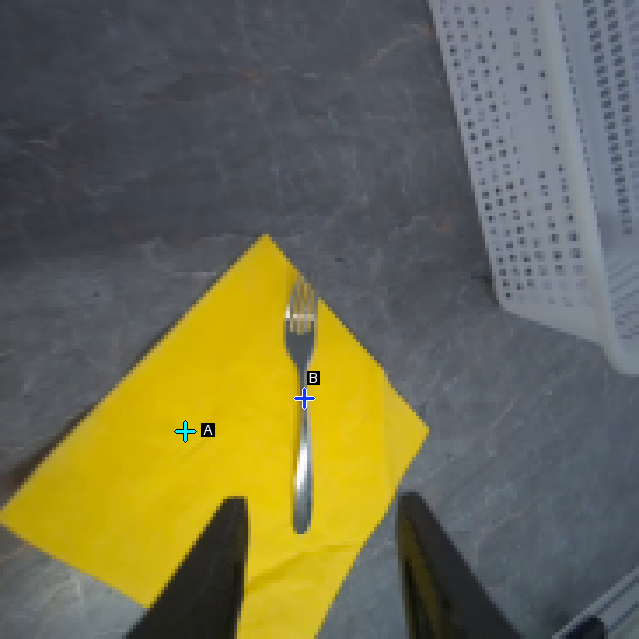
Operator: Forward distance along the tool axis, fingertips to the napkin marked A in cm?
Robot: 10 cm.
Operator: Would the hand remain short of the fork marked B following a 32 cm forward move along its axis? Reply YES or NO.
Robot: NO.
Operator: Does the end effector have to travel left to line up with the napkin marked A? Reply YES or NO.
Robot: YES.
